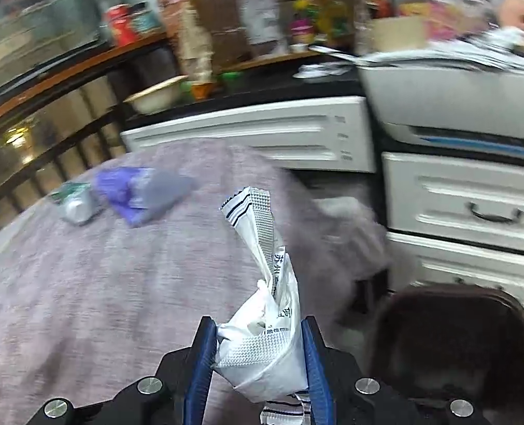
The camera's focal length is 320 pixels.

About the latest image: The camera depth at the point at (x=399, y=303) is 36.1 cm.
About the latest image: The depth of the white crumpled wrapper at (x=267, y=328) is 10.2 cm.
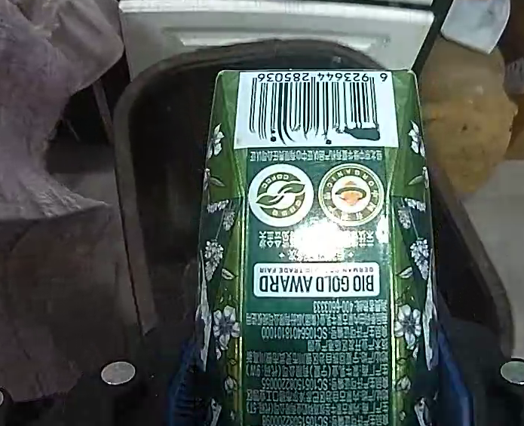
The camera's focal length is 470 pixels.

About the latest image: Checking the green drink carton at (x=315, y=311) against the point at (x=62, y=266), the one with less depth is the green drink carton at (x=315, y=311).
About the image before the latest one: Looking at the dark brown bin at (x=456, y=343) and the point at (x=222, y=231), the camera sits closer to the point at (x=222, y=231).
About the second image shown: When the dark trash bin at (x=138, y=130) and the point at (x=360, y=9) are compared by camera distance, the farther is the point at (x=360, y=9).
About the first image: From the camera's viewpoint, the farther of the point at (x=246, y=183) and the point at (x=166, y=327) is the point at (x=246, y=183).
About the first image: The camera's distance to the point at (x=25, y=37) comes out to 93.5 cm.
